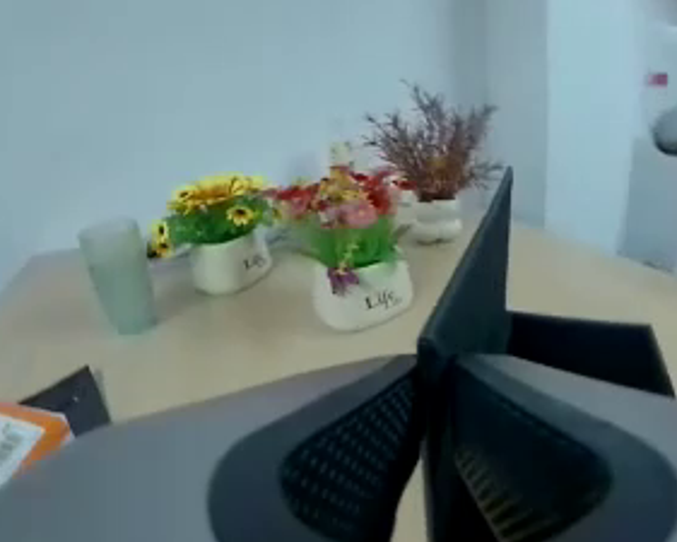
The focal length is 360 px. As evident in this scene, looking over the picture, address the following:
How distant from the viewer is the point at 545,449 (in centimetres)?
7.2

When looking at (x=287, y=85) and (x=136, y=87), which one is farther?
(x=287, y=85)

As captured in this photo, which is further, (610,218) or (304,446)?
(610,218)

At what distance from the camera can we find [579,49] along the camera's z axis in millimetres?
787

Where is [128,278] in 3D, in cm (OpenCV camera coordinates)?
(-27.0, 1.7, 46.8)

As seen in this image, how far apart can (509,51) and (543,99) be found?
199mm

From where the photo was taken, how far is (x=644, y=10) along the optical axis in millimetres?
1159

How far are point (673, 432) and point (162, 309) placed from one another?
58.8 cm

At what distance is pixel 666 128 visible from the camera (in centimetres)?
15.3

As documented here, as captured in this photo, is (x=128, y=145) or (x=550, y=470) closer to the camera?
(x=550, y=470)

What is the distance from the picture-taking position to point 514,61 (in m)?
0.88

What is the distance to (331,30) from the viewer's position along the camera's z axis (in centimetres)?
79.9

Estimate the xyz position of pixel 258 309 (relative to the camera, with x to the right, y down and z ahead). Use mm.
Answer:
(-110, 54, 528)

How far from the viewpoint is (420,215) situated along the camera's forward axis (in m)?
0.63

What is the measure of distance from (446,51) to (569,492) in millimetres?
1138

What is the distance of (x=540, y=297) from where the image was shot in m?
0.44

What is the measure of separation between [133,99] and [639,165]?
5.864 ft

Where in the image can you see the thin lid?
[475, 258]
